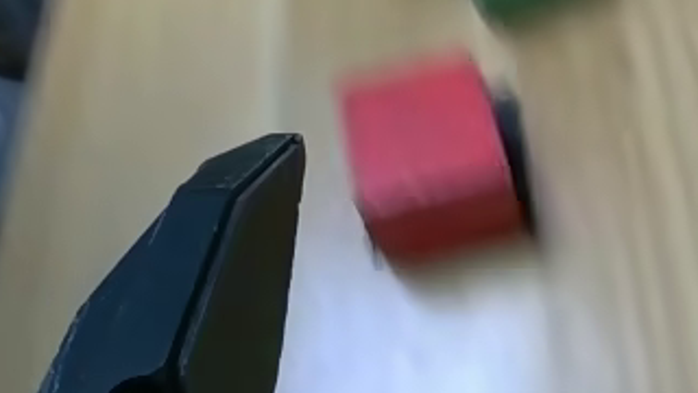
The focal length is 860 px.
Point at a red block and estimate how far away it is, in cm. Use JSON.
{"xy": [432, 180], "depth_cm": 21.3}
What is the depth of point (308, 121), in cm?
27.0
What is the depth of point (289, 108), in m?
0.273
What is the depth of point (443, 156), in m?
0.213
